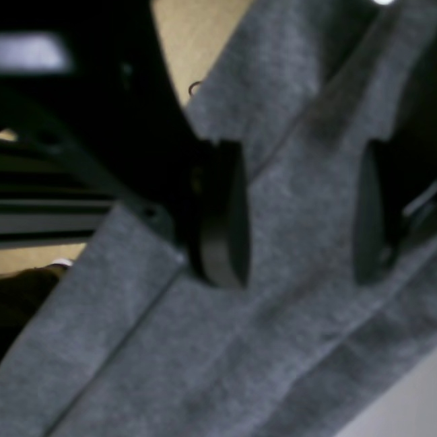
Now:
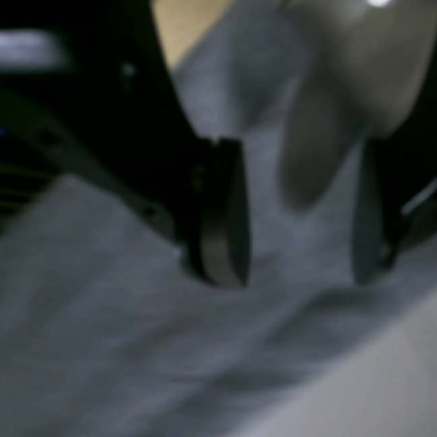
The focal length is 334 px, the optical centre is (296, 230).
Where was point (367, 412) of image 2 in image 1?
out of view
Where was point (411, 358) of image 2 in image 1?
out of view
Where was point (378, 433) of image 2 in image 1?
out of view
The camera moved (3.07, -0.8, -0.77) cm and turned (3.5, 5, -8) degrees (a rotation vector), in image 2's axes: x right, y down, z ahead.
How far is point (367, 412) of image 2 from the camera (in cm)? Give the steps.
Same point in image 1: out of view, so can't triangulate
Depth ≈ 15.5 cm
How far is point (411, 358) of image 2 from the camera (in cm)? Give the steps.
Same point in image 1: out of view, so can't triangulate
Depth ≈ 15.2 cm
